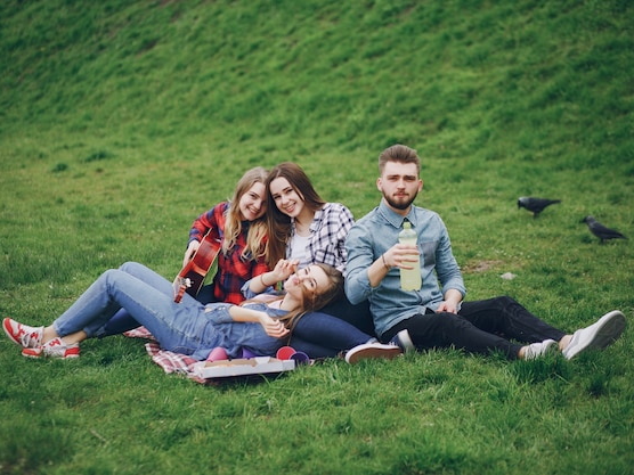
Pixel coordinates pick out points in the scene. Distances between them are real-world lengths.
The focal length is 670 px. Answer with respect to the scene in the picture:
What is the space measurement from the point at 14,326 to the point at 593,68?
13444 mm

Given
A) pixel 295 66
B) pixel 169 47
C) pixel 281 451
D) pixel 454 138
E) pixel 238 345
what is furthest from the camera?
pixel 169 47

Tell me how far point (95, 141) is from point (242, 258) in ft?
45.1

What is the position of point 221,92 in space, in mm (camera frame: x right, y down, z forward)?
(-2780, -4228, 19433)

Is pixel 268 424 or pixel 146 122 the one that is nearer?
pixel 268 424

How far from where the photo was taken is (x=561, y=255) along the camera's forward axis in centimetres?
924

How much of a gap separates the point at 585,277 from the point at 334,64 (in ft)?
39.6

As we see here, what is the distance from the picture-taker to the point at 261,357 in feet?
18.1

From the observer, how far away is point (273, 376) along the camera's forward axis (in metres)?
5.32

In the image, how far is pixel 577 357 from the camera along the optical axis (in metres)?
5.08

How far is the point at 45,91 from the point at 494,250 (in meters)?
19.1

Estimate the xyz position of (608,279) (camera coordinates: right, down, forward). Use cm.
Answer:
(356, 52, 814)

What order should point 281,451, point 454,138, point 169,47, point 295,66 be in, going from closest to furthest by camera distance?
1. point 281,451
2. point 454,138
3. point 295,66
4. point 169,47

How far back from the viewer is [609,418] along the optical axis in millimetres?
4421

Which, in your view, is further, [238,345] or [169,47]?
[169,47]

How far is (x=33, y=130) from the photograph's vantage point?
20766 mm

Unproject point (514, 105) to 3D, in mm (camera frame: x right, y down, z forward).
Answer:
(4436, -2966, 14937)

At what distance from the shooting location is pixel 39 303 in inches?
284

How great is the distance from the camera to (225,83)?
64.9 ft

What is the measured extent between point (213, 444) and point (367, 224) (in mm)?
2386

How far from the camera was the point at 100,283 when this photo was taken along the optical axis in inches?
228

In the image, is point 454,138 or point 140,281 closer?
point 140,281

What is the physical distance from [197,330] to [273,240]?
3.91 ft
